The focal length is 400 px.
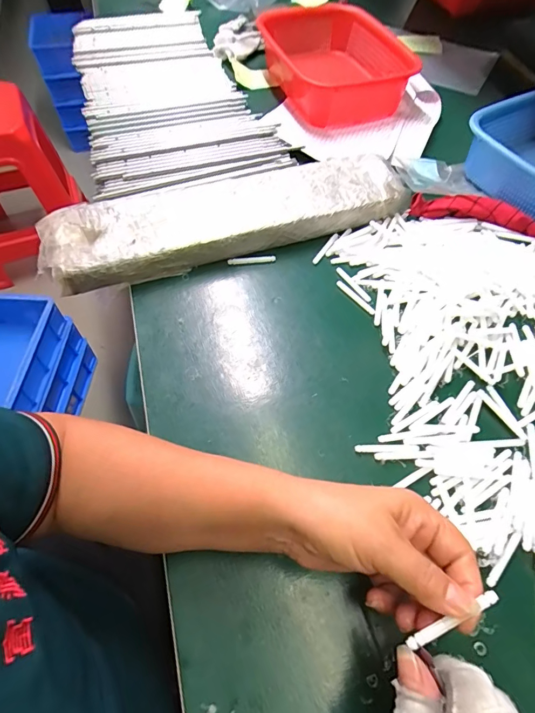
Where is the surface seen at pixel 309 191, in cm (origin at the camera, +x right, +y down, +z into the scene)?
(5.5, -21.3, 51.2)

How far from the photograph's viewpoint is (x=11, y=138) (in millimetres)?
1078

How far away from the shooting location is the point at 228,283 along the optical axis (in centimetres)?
48.1

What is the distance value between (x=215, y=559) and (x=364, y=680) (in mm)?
135

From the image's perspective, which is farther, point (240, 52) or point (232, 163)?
point (240, 52)

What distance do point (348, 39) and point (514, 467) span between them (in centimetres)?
83.0

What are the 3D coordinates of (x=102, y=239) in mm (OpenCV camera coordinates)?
(-188, -133, 449)

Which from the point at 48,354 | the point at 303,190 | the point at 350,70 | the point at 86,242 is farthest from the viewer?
the point at 48,354

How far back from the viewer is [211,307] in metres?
0.45

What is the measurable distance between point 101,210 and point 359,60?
2.103ft

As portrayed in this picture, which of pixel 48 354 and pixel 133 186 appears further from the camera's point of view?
pixel 48 354

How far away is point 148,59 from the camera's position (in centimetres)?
75.2

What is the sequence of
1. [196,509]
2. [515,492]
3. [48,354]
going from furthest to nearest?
[48,354] → [515,492] → [196,509]

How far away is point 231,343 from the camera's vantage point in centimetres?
43.0

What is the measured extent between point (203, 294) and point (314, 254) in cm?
15.2

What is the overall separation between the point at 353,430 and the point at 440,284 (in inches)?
8.29

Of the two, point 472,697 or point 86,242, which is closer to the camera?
point 472,697

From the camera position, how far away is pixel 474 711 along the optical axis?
0.20 meters

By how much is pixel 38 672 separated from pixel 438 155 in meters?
0.74

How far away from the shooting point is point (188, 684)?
278 millimetres

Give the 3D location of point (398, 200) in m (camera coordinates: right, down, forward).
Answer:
(0.171, -0.204, 0.518)

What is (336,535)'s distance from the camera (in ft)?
0.79

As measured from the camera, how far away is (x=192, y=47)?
0.80m
